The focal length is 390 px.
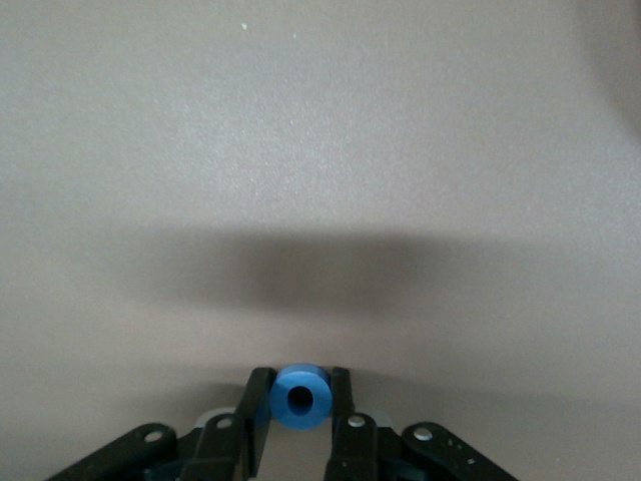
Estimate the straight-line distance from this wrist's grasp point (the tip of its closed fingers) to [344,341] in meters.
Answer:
0.032

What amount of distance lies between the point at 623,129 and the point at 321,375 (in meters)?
0.150

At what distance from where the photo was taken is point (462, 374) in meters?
0.156

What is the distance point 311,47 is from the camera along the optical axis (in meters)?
0.143

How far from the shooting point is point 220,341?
153mm

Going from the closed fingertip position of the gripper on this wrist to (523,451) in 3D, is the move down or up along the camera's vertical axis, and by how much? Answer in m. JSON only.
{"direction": "down", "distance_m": 0.024}

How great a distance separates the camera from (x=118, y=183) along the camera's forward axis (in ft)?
0.482

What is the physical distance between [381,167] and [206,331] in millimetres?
93

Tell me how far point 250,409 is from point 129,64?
0.431 feet

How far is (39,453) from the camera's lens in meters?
0.156

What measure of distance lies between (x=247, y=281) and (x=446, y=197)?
0.083m

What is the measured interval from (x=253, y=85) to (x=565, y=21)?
0.119m

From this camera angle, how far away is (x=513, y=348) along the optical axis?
156mm

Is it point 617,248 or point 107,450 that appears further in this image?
point 617,248

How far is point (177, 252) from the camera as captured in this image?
15.0 cm

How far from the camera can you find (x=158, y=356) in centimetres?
15.3

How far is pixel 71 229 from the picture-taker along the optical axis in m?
0.148

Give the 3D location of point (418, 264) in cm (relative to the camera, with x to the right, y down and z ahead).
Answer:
(3.7, 0.7, 15.2)

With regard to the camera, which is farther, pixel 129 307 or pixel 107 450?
pixel 129 307

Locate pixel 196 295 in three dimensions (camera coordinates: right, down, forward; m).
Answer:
(-0.050, 0.020, 0.151)

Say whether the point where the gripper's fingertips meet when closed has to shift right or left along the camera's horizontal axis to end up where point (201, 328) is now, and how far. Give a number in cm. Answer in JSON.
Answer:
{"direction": "left", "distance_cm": 3.8}

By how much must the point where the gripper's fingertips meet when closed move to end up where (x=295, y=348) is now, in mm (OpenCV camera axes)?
(-1, -21, -10)

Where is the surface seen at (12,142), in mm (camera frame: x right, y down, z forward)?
(-117, -38, 145)

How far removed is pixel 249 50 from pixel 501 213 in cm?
11.4
